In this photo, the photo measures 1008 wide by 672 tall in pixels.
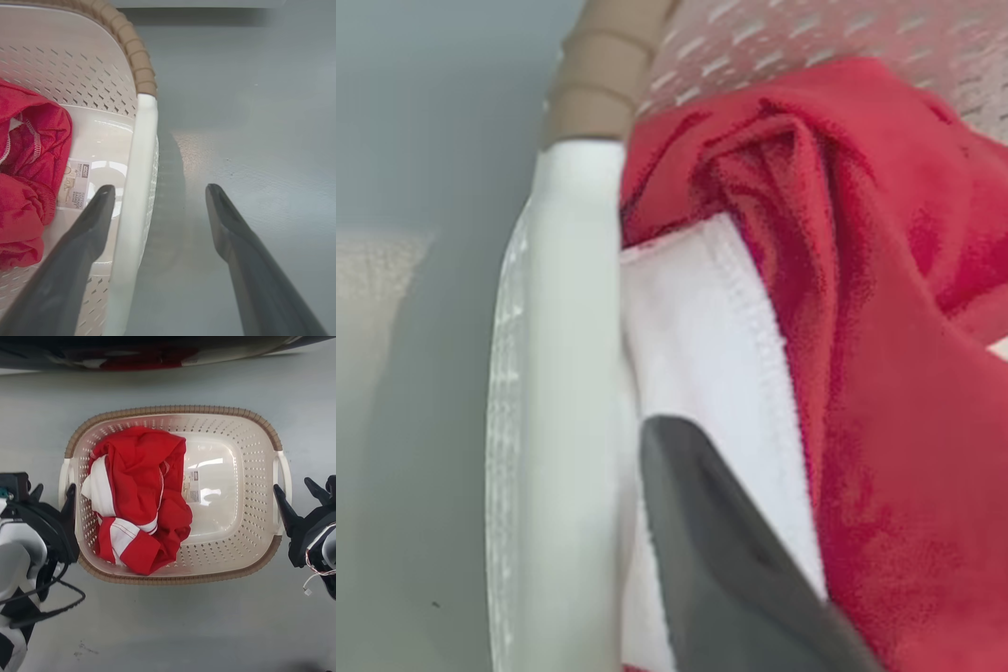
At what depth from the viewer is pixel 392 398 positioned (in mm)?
236

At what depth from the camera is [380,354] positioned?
0.776 feet

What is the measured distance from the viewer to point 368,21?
245 millimetres

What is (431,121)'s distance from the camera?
0.816 ft

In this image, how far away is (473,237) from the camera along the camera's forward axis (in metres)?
0.25

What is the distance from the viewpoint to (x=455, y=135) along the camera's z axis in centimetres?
25.1

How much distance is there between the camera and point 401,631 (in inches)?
8.97

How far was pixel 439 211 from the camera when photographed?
0.811 feet

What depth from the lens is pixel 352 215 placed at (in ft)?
0.78
